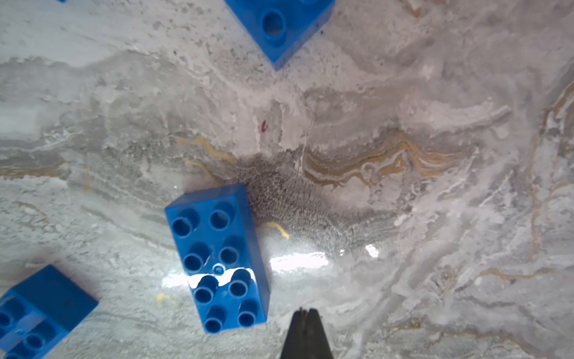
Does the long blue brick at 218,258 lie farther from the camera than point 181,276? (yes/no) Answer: no
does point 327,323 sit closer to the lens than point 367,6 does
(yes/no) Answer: no
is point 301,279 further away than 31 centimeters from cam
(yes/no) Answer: no
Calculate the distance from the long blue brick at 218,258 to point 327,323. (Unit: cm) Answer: 8.0 centimeters
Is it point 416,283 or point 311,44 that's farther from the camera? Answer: point 416,283
